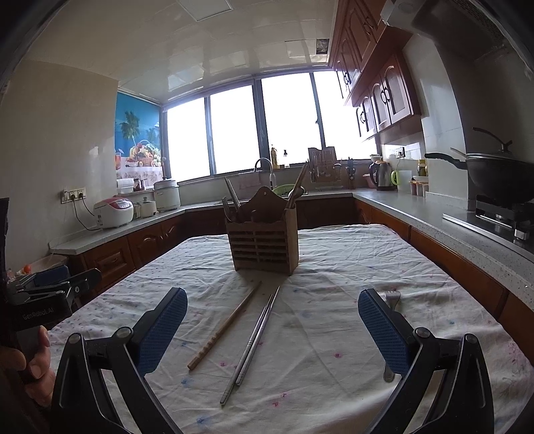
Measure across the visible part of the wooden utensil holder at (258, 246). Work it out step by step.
True size ~ 15.6 cm
Edges: (231, 253), (297, 239)
Size in pixels = sqrt((297 - 231)**2 + (253 - 239)**2) = 67 px
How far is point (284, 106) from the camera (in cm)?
208.9
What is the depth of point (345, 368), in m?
0.175
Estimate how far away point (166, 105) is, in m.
2.218
